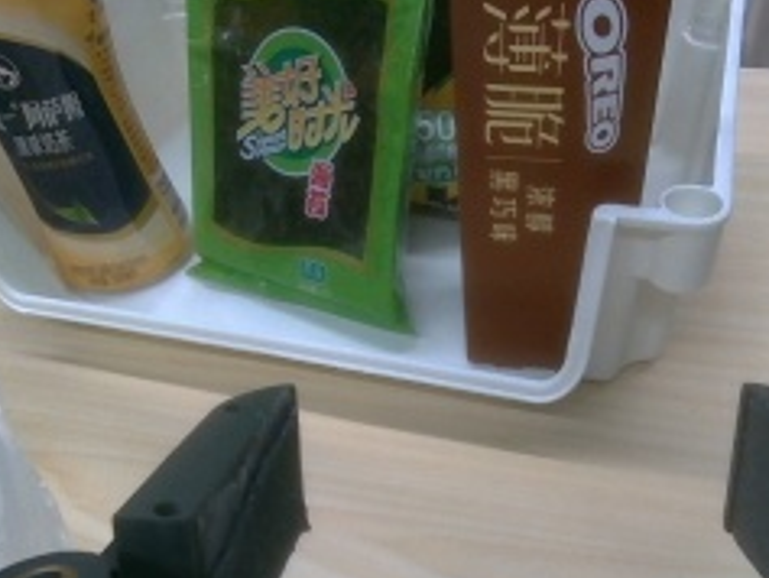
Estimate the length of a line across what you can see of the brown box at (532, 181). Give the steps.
True size ≈ 5.2 cm
Edge pixels: (459, 181), (640, 181)
Size in the image = 640 - 459 = 181 px
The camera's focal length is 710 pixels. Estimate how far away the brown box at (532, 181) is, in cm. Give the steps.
Depth = focal length × true size / size in the image = 710 × 5.2 / 181 = 20.4 cm
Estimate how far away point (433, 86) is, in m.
0.260
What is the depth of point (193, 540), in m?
0.066
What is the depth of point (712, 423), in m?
0.243
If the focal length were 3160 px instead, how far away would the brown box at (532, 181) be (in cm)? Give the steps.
Depth = focal length × true size / size in the image = 3160 × 5.2 / 181 = 90.8 cm
